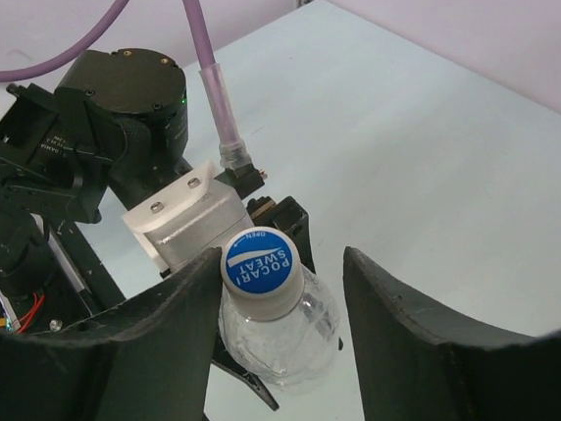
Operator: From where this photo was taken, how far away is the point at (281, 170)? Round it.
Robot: Approximately 59 centimetres.
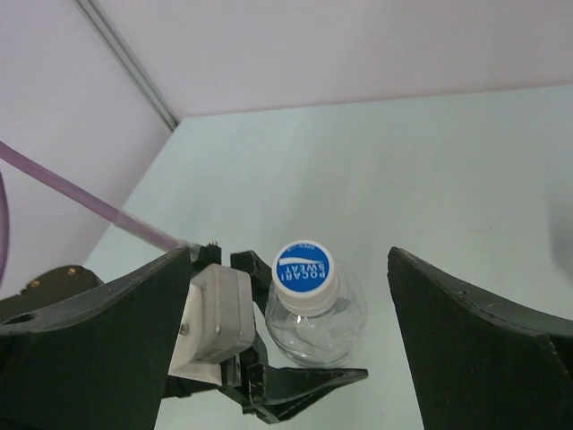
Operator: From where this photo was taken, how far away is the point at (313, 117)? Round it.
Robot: Approximately 77 centimetres.
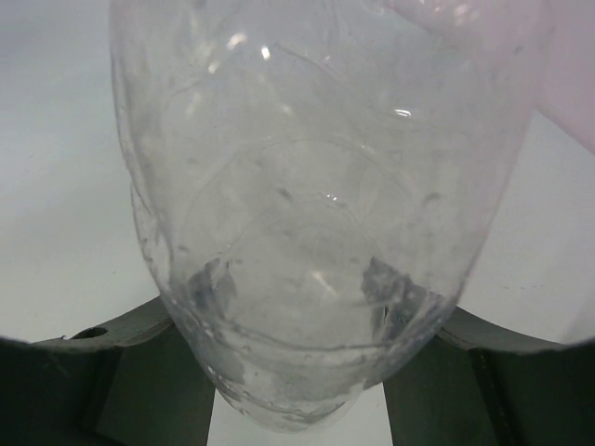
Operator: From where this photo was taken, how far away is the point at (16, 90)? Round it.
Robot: Approximately 37 centimetres.
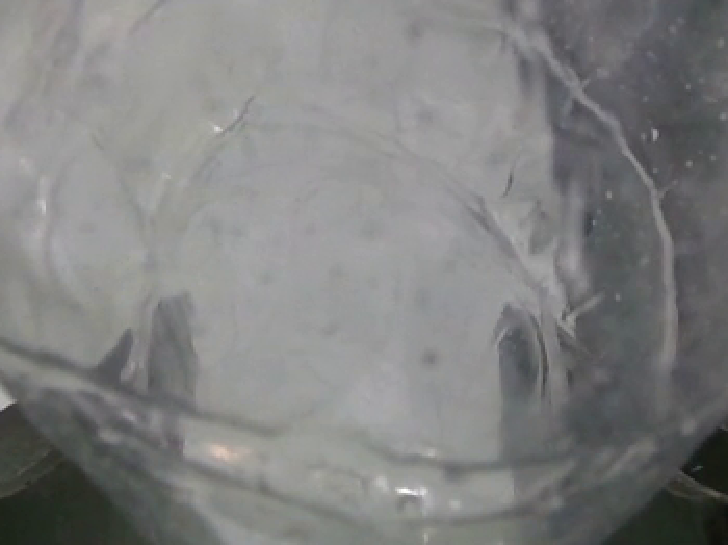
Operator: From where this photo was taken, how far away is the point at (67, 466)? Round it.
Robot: Approximately 8 centimetres.
